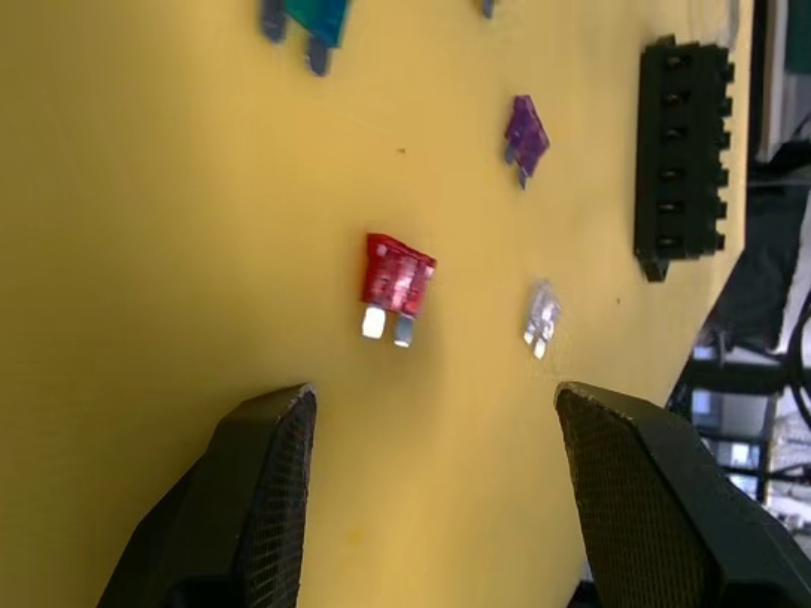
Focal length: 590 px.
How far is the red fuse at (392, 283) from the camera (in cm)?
11.4
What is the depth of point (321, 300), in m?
0.103
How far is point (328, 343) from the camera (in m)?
0.105
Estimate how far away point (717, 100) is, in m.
0.249
